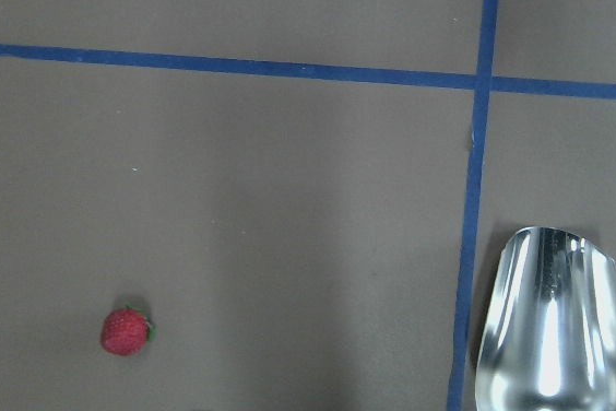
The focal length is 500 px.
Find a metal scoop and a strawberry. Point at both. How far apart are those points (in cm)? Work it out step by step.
Metal scoop: pixel (556, 344), depth: about 32.6 cm
Strawberry: pixel (126, 331), depth: about 34.5 cm
Offset across the image: about 28.6 cm
Depth offset = 34.5 - 32.6 = 1.9 cm
Distance = sqrt(offset across the image^2 + depth offset^2) = sqrt(28.6^2 + 1.9^2) = 28.7 cm
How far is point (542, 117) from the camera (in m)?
0.341
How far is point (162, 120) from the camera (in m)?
0.363
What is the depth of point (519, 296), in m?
0.333
